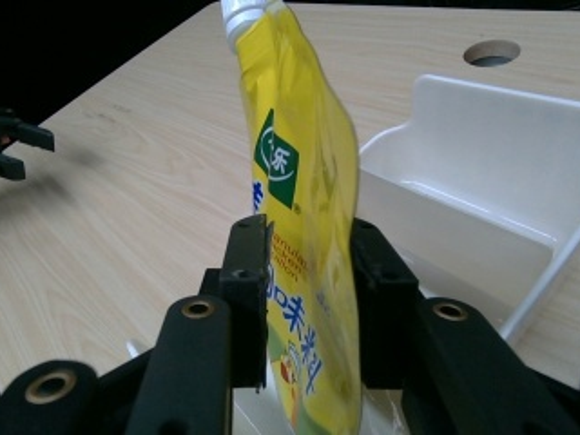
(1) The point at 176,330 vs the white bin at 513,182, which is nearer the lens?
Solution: The point at 176,330.
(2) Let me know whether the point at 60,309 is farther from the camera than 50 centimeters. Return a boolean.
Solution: False
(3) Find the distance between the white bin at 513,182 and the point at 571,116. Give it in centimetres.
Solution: About 5.5 centimeters.
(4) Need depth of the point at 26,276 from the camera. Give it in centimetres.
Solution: About 37.1 centimeters.
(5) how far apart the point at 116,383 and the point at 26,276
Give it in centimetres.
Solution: About 39.0 centimeters.
